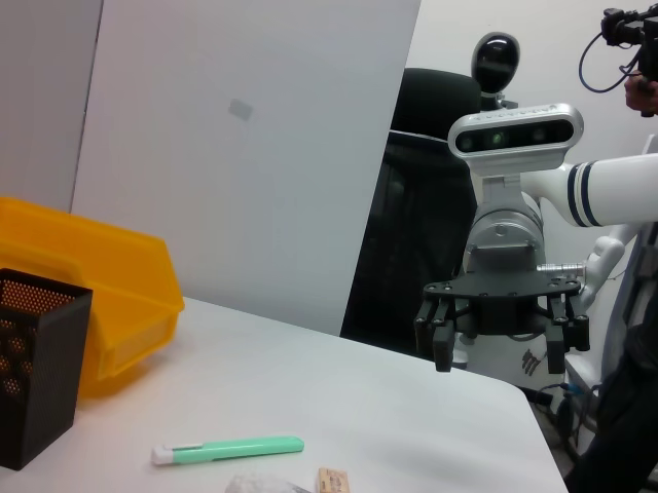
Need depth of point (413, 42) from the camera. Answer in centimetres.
The depth is 236.2 centimetres.
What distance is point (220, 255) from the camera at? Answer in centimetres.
Roughly 86.3 centimetres from the viewpoint.
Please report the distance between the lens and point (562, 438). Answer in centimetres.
Approximately 247.9 centimetres.
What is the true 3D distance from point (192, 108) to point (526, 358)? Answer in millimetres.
About 2002 millimetres.
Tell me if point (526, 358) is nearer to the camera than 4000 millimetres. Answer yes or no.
Yes
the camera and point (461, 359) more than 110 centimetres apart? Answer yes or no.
Yes
